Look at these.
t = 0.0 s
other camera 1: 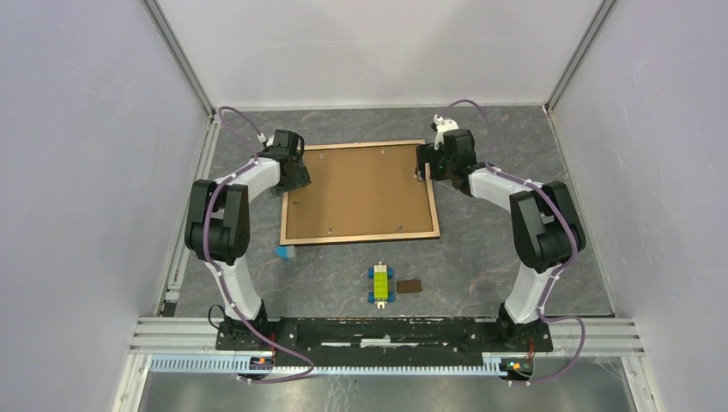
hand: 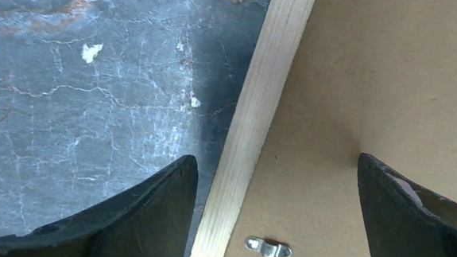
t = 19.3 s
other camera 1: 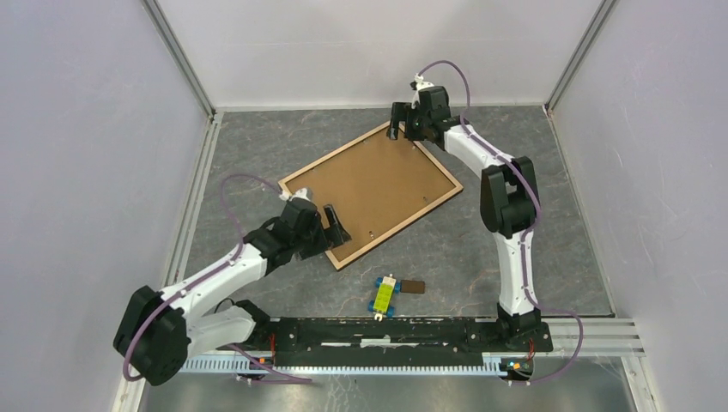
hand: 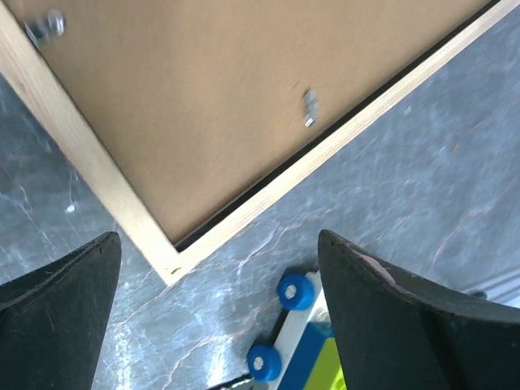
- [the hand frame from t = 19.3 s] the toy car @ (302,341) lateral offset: right: 6cm
